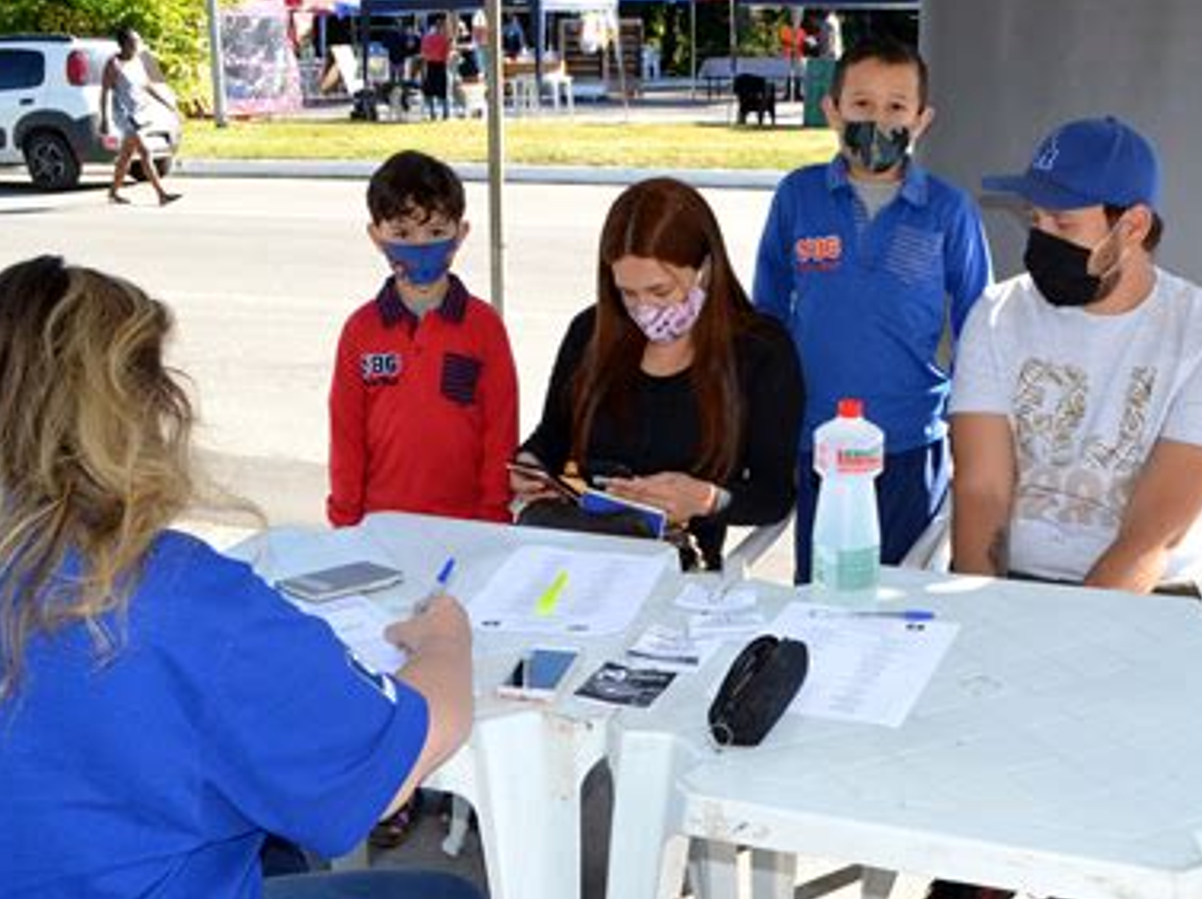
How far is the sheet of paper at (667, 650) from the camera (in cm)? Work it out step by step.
Edge pixels: (625, 657), (721, 640)
Real size: about 15.0 cm
Apparent size = sqrt((721 - 625)^2 + (657 - 640)^2) = 97 px
Focal length: about 1570 px
Distance = focal length * real size / apparent size = 1570 * 15.0 / 97 = 242.8 cm
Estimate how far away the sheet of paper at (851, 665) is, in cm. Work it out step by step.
Edge pixels: (767, 629), (951, 644)
Real size: about 27.5 cm
Apparent size = sqrt((951 - 767)^2 + (644 - 629)^2) = 185 px
Distance = focal length * real size / apparent size = 1570 * 27.5 / 185 = 233.4 cm
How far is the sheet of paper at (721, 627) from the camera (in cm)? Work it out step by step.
Edge pixels: (687, 629), (763, 623)
Real size: about 12.1 cm
Apparent size = sqrt((763 - 687)^2 + (629 - 623)^2) = 76 px
Distance = focal length * real size / apparent size = 1570 * 12.1 / 76 = 250.0 cm
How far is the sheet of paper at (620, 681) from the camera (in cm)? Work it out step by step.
Edge pixels: (576, 695), (677, 672)
Real size: about 15.0 cm
Apparent size = sqrt((677 - 576)^2 + (695 - 672)^2) = 104 px
Distance = focal length * real size / apparent size = 1570 * 15.0 / 104 = 226.4 cm
